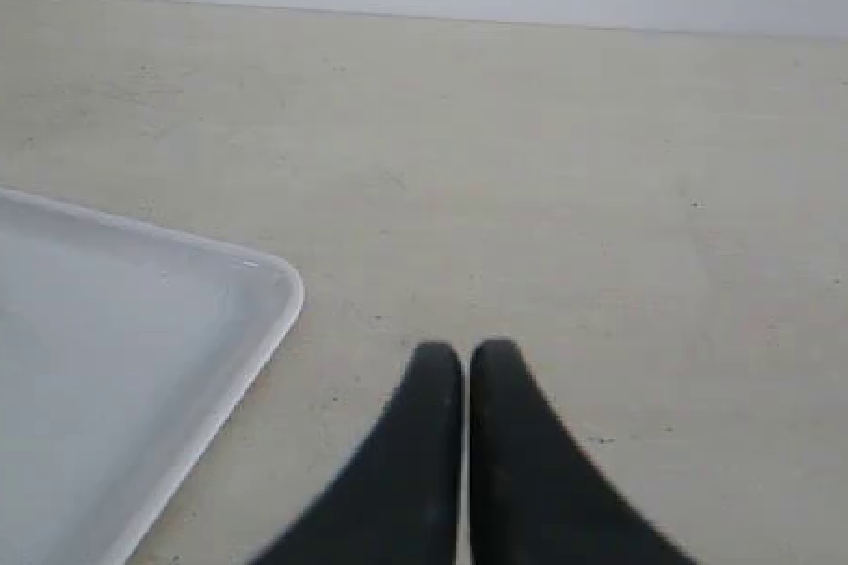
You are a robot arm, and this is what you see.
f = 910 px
(1) Lateral shift needed to align the end effector with the tray @ (110, 365)? Give it in centimetres.
Solution: 14.3 centimeters left
(2) What's the remaining forward stroke to the tray @ (110, 365)? Give it in centimetres.
Solution: 21.4 centimeters
